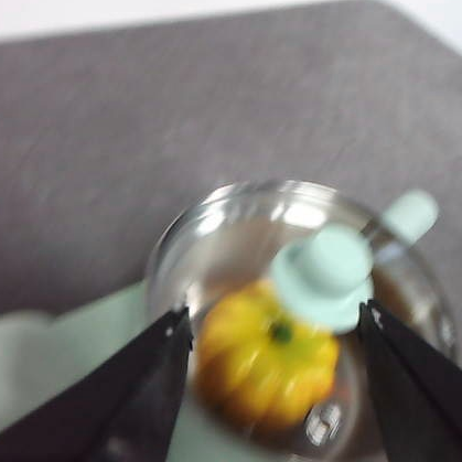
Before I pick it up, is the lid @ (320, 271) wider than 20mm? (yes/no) yes
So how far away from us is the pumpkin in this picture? 260mm
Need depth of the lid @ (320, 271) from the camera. 218mm
